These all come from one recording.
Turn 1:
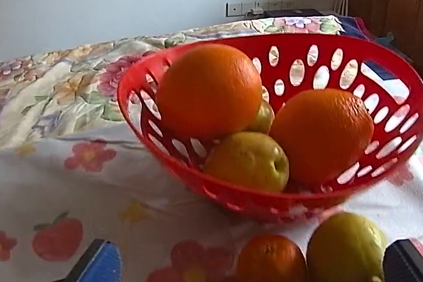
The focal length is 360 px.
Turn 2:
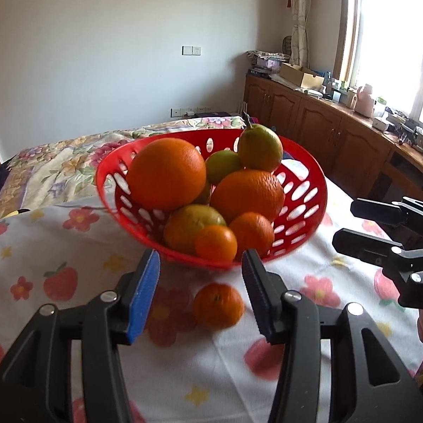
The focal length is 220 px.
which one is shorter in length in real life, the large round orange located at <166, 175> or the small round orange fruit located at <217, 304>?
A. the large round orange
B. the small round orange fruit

B

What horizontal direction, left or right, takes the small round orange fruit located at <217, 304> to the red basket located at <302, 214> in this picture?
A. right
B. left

A

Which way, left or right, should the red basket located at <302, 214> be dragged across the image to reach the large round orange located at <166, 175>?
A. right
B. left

B

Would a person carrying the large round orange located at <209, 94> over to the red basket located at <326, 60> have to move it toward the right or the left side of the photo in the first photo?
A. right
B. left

A

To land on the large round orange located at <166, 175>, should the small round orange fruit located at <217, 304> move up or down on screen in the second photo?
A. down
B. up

B

